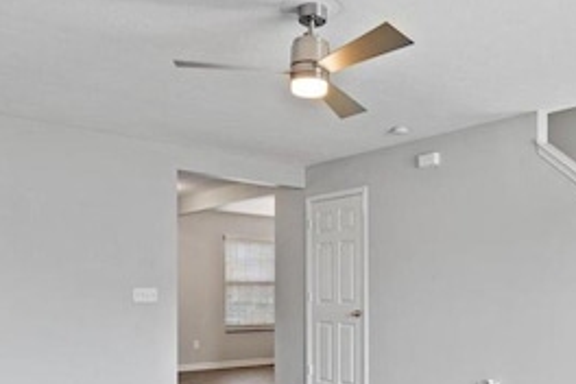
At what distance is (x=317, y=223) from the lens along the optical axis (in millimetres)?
6904

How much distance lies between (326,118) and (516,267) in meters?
1.87

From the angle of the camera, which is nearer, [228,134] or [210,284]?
[228,134]

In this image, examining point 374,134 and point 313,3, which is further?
point 374,134

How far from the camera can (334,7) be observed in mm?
3276

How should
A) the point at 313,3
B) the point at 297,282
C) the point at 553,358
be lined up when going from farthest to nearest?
1. the point at 297,282
2. the point at 553,358
3. the point at 313,3

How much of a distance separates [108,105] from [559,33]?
316cm

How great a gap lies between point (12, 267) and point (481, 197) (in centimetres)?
373

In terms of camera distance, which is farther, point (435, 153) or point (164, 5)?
point (435, 153)

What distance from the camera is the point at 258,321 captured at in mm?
10834

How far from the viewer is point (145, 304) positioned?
19.2ft

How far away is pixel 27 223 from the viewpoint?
539 cm

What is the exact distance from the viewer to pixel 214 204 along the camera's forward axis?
9022 millimetres

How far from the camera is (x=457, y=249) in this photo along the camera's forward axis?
17.8 ft

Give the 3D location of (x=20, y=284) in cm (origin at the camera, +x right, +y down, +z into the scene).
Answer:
(-206, 75, 527)

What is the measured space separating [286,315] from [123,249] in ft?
6.95

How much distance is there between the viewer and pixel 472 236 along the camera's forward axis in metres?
5.31

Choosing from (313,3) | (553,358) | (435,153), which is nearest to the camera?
(313,3)

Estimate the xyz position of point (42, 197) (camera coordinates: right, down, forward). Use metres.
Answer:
(-1.94, 0.08, 5.50)

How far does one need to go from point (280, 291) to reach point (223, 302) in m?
3.34

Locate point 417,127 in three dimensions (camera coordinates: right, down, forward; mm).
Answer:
(1081, -508, 5473)

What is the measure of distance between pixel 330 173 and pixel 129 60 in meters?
3.09

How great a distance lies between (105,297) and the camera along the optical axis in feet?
18.6
